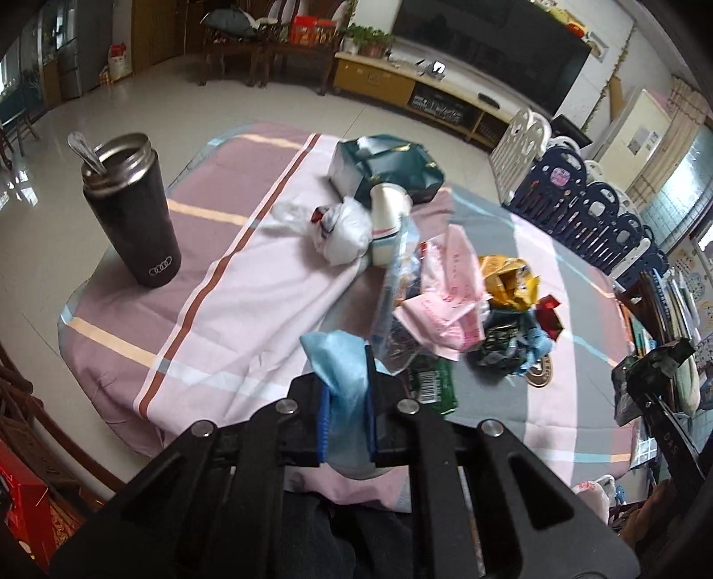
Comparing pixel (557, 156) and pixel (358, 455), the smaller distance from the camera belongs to pixel (358, 455).
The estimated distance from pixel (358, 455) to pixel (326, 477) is 14.5 centimetres.
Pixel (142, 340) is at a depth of 21.5 centimetres.
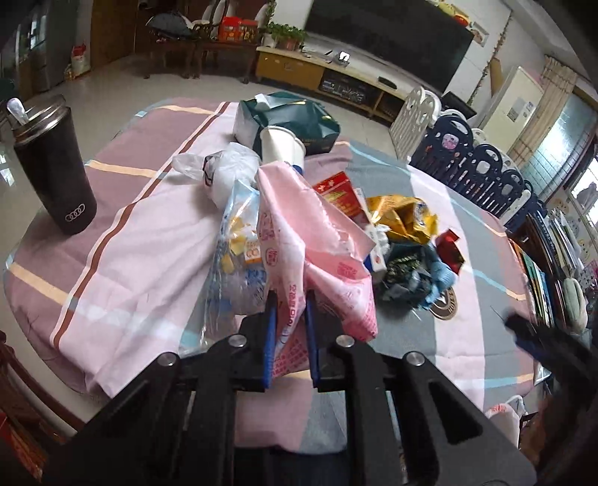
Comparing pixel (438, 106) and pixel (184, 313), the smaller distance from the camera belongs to pixel (184, 313).
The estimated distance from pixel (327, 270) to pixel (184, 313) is 13.8 centimetres.
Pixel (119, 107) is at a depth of 126.0 centimetres.
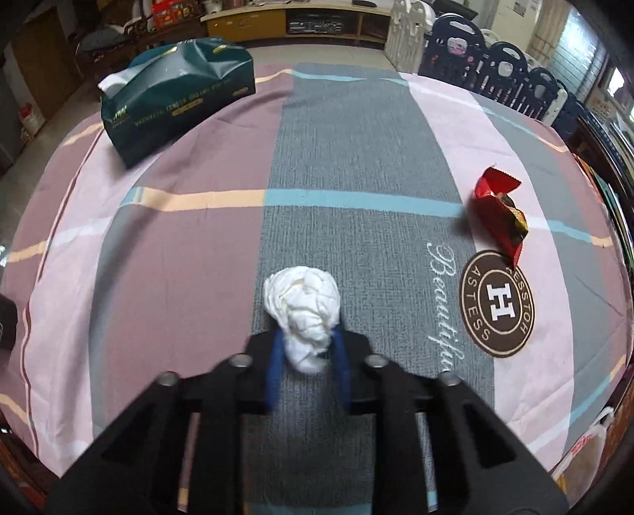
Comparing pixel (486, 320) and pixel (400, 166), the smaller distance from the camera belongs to pixel (486, 320).
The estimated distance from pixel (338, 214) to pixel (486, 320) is 12.7 centimetres.
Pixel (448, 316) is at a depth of 12.9 centimetres.
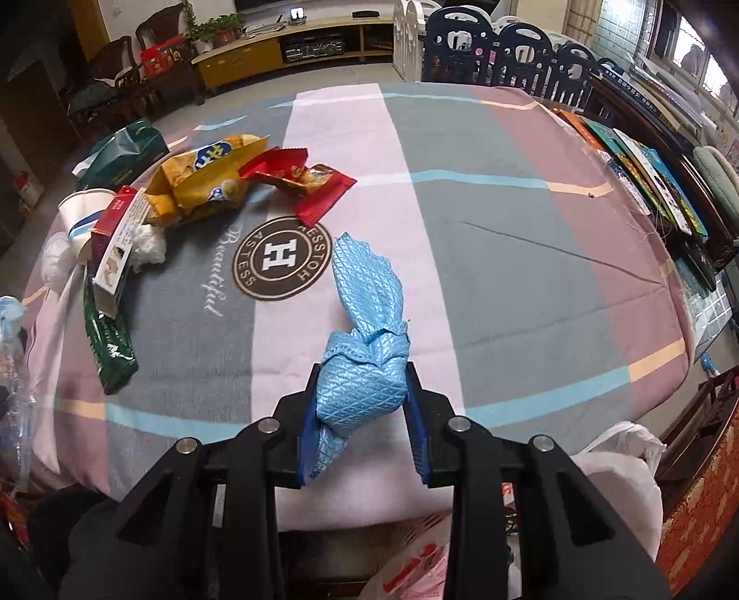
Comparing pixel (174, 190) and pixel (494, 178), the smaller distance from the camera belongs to pixel (174, 190).
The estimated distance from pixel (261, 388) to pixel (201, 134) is 38.8 centimetres.
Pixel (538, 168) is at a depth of 25.6 centimetres.
